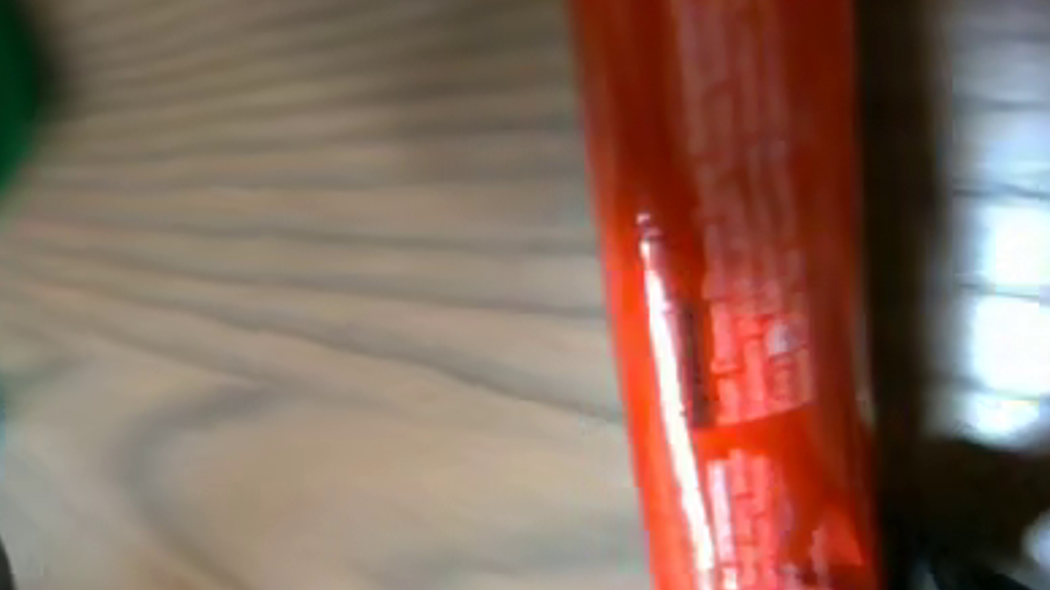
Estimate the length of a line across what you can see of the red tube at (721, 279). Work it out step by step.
Physical span ≈ 2.1 cm
Edges: (607, 286), (858, 272)
Span in pixels = √((858 − 607)² + (286 − 272)²) = 251 px
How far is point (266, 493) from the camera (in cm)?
18.3
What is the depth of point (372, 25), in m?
0.108
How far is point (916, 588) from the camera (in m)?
0.088
